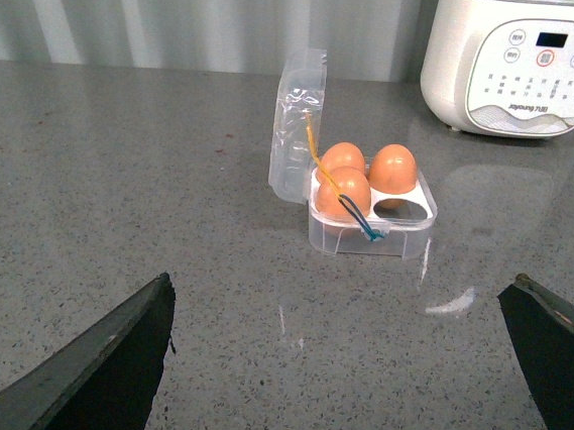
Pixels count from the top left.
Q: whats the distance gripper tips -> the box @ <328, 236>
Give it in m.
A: 0.209
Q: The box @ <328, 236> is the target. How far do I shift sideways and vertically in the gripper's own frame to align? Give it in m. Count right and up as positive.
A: [0.012, -0.107]
